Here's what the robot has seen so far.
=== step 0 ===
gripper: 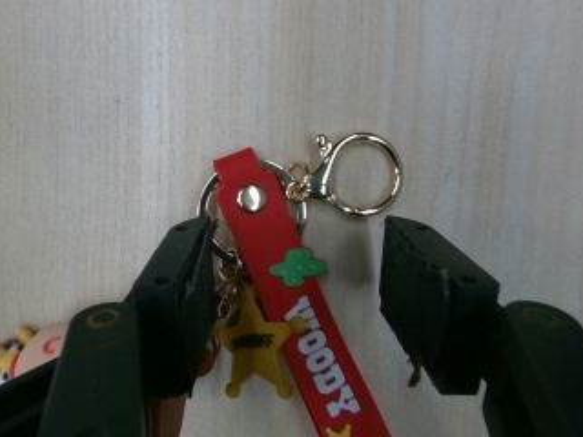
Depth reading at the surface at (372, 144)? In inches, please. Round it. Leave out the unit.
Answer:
4
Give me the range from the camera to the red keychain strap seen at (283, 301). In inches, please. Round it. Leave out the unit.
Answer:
4
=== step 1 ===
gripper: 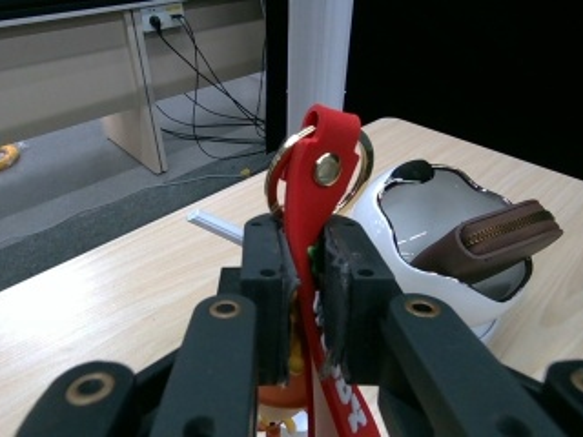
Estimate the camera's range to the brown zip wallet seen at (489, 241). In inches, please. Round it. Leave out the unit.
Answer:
9
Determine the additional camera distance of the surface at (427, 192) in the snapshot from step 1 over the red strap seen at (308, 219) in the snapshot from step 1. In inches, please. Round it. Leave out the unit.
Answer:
9
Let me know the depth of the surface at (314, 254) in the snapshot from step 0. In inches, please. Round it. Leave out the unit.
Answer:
5
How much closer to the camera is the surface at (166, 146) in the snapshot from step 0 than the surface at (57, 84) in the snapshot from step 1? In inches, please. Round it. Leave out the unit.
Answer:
48
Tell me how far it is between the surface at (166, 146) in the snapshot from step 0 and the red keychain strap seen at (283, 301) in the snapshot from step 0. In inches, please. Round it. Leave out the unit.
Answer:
2
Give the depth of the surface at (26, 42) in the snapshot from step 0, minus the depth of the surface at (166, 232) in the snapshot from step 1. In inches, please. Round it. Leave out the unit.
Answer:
-13
